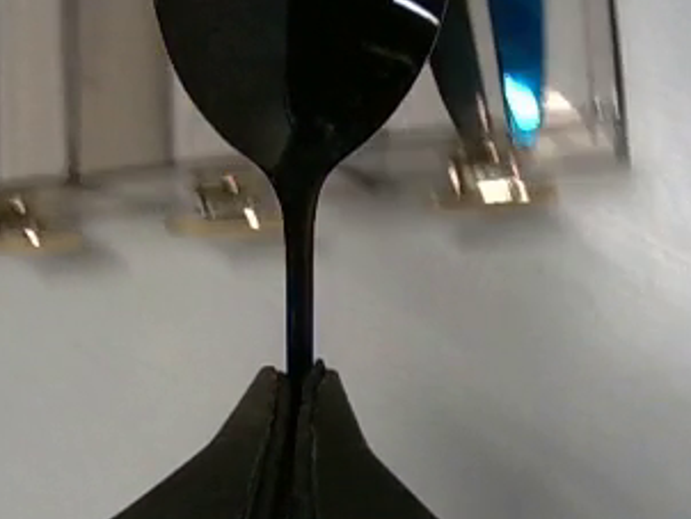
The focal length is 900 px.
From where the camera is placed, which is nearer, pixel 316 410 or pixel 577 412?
pixel 316 410

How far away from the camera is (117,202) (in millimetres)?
332

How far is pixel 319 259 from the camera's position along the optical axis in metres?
0.306

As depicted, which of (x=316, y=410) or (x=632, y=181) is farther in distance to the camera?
(x=632, y=181)

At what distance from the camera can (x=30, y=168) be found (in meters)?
0.343

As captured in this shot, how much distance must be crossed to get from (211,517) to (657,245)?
218mm

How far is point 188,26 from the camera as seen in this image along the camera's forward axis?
121 millimetres

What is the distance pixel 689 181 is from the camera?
27.0cm

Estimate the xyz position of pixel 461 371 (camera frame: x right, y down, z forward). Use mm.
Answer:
(37, 36, 288)

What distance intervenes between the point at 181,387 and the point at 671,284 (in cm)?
16.9

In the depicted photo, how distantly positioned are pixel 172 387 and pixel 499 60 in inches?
6.27

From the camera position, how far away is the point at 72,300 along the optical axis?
1.106 feet

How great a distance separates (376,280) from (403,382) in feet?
0.116

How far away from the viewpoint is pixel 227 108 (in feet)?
0.413

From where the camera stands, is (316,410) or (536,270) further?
(536,270)

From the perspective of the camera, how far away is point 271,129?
0.128 meters

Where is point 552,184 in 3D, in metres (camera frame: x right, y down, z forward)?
(0.065, -0.024, 0.282)
